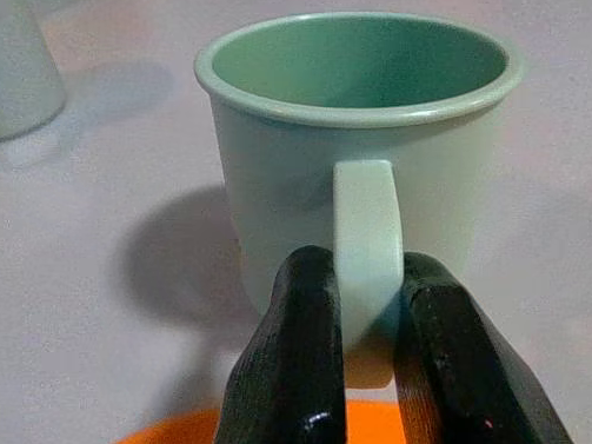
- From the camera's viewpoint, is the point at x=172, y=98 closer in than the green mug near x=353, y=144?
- No
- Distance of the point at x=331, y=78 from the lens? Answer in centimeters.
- 17.5 centimeters
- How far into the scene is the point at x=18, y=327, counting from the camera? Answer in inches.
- 6.9 inches
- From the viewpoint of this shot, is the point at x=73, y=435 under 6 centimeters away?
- No
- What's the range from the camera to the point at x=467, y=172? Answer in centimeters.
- 12.2 centimeters
